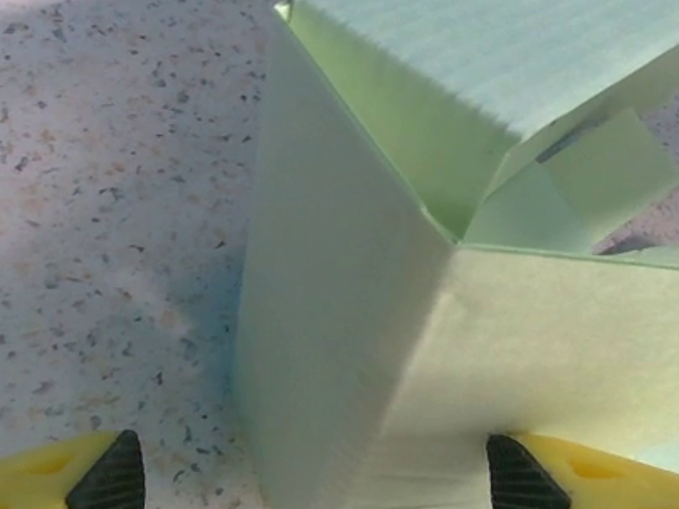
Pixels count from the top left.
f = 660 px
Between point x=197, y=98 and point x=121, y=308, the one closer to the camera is point x=121, y=308.
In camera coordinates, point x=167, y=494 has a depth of 5.6in.
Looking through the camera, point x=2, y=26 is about 6.3in away.
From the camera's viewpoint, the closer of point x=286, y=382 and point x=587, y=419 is point x=587, y=419.
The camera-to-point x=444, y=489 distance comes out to 4.1in.
